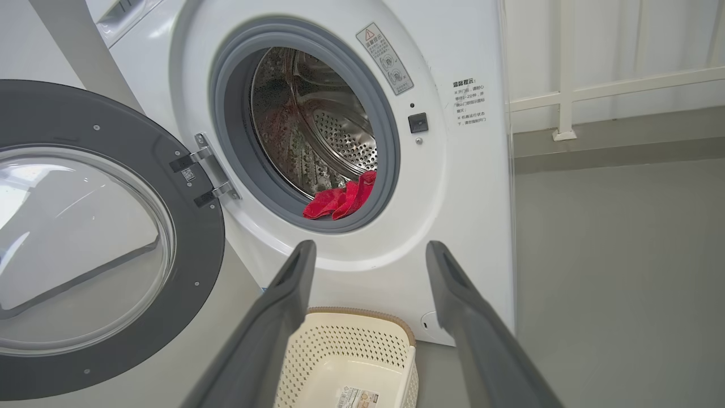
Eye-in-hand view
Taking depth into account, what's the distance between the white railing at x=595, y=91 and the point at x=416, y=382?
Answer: 38.9 inches
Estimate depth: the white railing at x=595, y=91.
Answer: 33.0 inches
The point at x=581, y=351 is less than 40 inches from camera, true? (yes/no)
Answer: yes
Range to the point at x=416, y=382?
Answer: 17.6 inches
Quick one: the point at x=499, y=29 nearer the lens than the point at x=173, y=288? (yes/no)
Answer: yes
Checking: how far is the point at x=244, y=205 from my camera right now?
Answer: 22.2 inches
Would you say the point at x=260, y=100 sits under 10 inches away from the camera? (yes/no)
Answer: no
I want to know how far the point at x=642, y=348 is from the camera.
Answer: 17.0 inches
